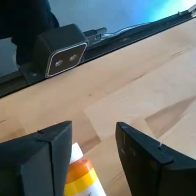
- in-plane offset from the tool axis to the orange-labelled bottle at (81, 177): 9 mm left, 62 mm down
